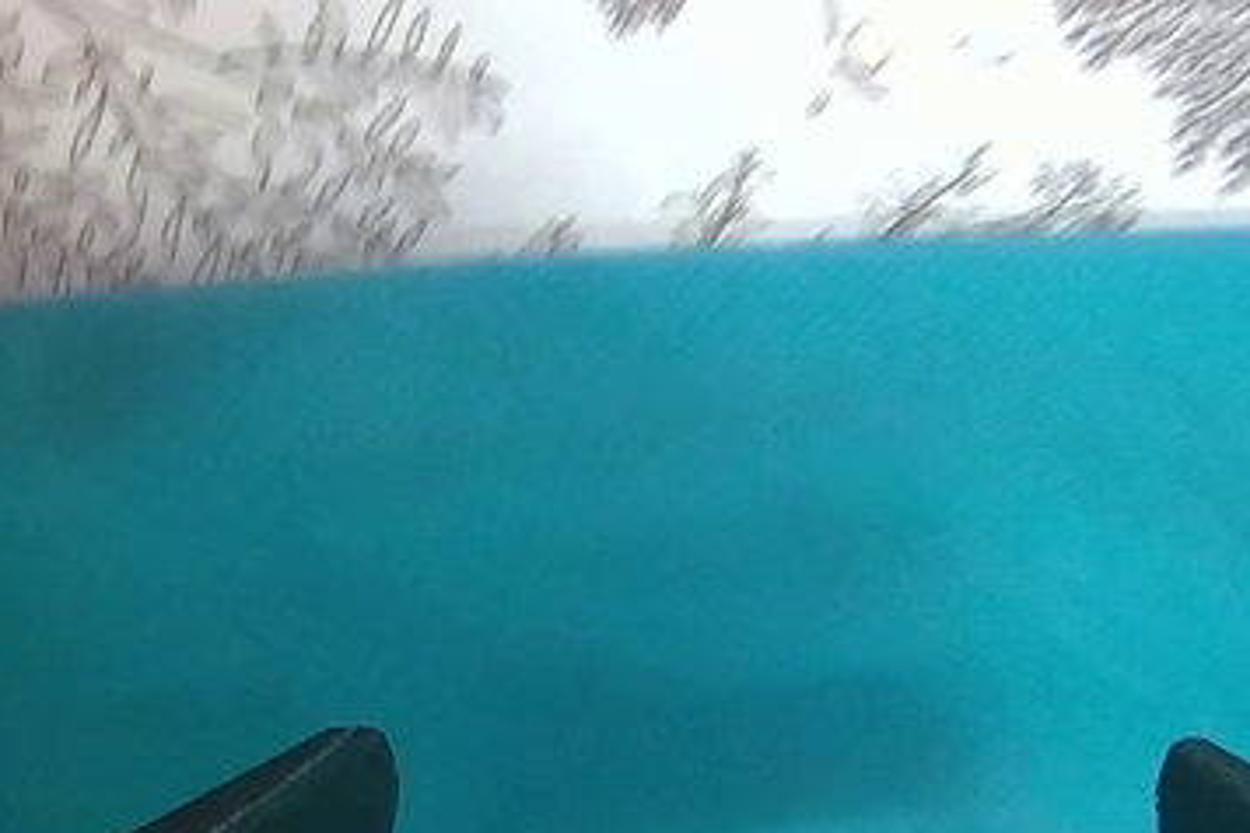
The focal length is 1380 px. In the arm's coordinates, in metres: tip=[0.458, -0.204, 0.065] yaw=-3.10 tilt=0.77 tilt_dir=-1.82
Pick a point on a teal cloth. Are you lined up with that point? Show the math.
Teal cloth: pixel (786, 603)
Where the gripper would land if lowered vertically: (695, 695)
Offset right in the picture ≈ 0.013 m
Offset up in the picture ≈ 0.012 m
Picture right, in the arm's axes = (cos(yaw), sin(yaw)) = (cos(-3.10), sin(-3.10)) = (-0.999, -0.042)
Picture up, in the arm's axes = (-sin(yaw), cos(yaw)) = (0.042, -0.999)
Move = offset right × picture right + offset up × picture up = 0.013 × (-0.999, -0.042) + 0.012 × (0.042, -0.999) = (-0.012, -0.013) m
Goal = tip + move = (0.458, -0.204) + (-0.012, -0.013) = (0.446, -0.217) m
Distance to move = √((-0.012)² + (-0.013)²) = 0.018 m
Lined up (within 0.02 m)? 0.018 < 0.02, so yes
